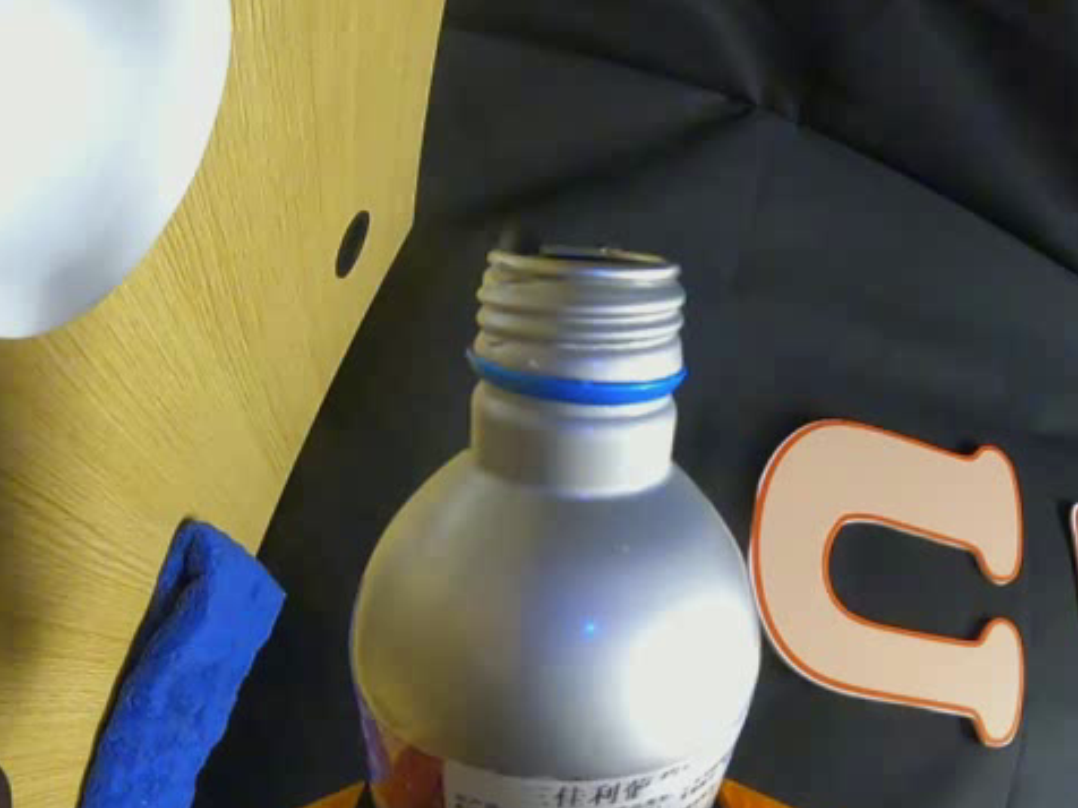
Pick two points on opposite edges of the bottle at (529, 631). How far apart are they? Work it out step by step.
True span: about 5.4 cm
Edges: (352, 631), (757, 631)
Span in pixels = 757 - 352 = 405 px
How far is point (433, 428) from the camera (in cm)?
55.2
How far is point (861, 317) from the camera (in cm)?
66.2
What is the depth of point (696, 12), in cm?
54.8
